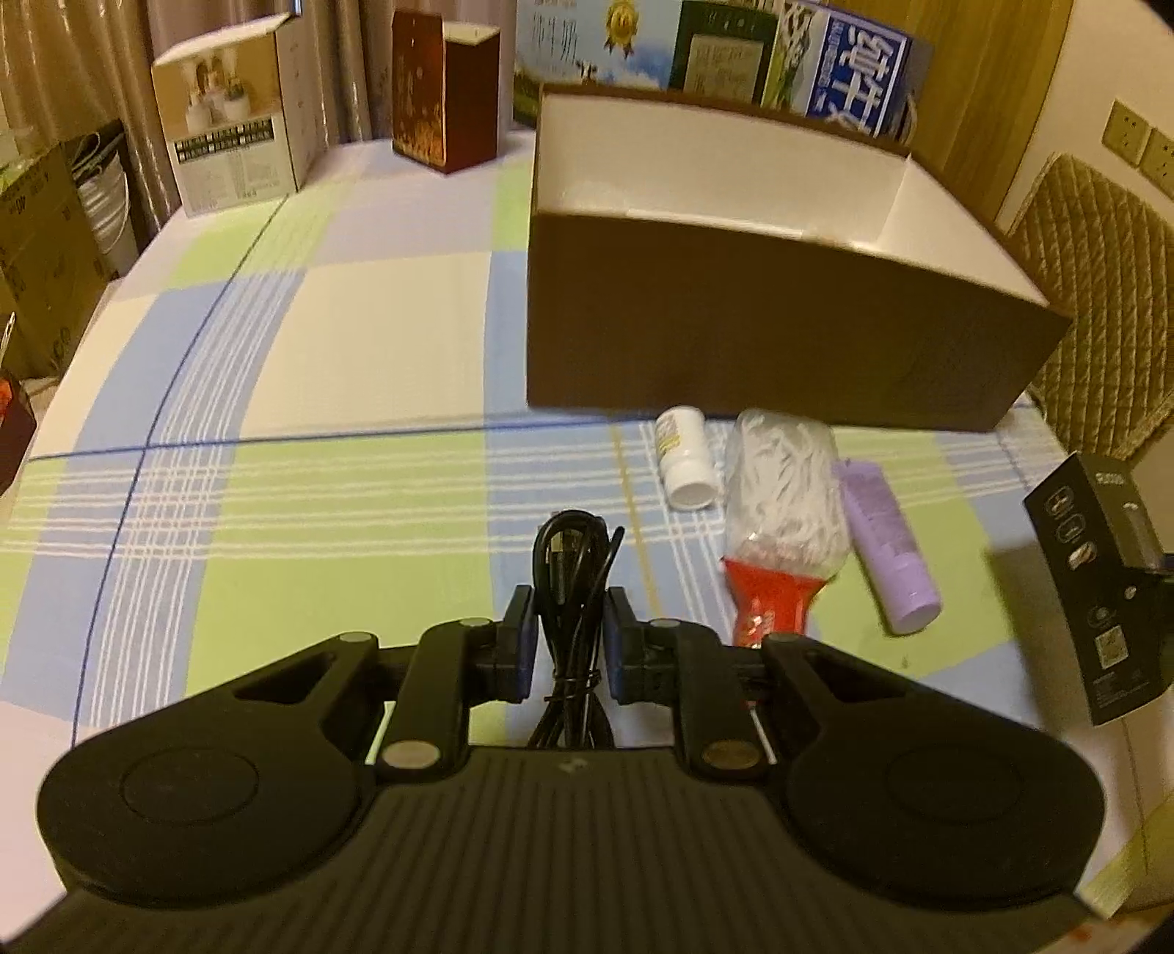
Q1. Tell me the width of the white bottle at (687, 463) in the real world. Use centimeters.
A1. 2.7 cm

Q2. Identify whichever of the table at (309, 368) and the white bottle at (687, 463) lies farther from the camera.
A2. I think the table.

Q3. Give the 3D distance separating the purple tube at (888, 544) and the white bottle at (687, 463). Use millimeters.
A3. Roughly 111 mm.

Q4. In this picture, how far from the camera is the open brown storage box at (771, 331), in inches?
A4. 10.0 in or so.

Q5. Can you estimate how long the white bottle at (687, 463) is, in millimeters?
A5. Maybe 54 mm.

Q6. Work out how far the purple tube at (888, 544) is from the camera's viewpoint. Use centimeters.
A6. Its depth is about 23.7 cm.

